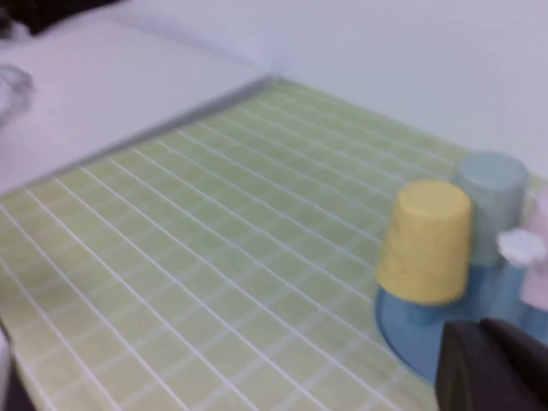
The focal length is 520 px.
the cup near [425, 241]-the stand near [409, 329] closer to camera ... The cup
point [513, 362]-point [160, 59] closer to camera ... Point [513, 362]
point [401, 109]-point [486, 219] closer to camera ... Point [486, 219]
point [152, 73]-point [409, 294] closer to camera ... Point [409, 294]
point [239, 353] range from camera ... 477 millimetres
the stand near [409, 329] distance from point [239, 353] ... 160 millimetres
